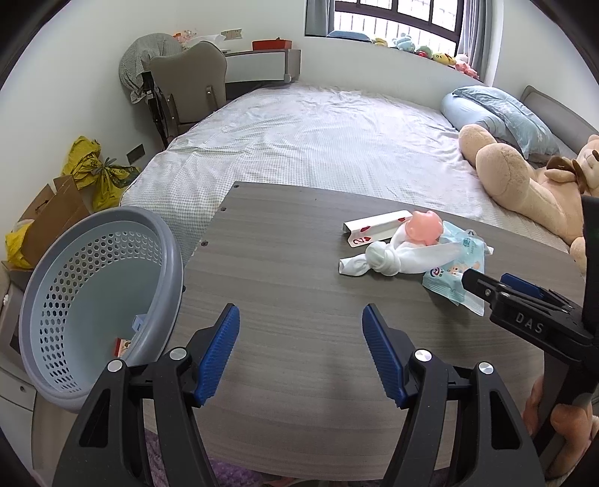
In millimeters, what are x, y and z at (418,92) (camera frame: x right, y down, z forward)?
(855, -1183, 1190)

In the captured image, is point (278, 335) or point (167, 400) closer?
point (167, 400)

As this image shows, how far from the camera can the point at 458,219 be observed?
0.909ft

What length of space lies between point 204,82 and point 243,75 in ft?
0.918

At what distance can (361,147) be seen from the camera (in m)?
0.593

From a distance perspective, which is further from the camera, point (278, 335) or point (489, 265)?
point (489, 265)

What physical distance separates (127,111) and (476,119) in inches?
79.96

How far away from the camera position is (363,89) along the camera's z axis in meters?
1.288

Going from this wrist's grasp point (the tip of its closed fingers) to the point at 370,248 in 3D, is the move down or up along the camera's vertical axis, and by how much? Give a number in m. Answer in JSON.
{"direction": "up", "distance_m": 0.042}

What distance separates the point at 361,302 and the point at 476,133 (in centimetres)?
85.8

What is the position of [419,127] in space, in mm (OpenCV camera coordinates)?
(537, -579, 825)

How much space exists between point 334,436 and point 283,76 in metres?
1.429

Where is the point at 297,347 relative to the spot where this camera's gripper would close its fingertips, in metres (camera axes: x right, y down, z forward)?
(-0.002, 0.037, 0.040)

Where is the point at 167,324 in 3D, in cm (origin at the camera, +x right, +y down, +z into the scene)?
(-11.1, 5.7, 16.4)

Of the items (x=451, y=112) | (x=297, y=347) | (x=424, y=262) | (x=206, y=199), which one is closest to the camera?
(x=297, y=347)

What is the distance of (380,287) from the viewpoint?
20.6 centimetres

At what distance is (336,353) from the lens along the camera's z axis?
0.167 meters

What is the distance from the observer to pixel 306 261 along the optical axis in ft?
0.732

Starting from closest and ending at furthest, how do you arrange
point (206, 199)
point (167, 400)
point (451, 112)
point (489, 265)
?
1. point (167, 400)
2. point (489, 265)
3. point (206, 199)
4. point (451, 112)

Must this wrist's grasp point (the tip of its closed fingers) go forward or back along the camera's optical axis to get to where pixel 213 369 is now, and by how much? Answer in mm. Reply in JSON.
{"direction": "back", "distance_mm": 52}

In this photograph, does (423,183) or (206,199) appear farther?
(423,183)

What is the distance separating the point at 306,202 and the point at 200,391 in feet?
0.807

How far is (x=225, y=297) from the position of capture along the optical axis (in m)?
0.196

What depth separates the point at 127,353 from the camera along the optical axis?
5.01 inches

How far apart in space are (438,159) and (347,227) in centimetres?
62.2

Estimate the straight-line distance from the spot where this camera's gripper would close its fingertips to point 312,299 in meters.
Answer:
0.068

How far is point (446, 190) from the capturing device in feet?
1.628
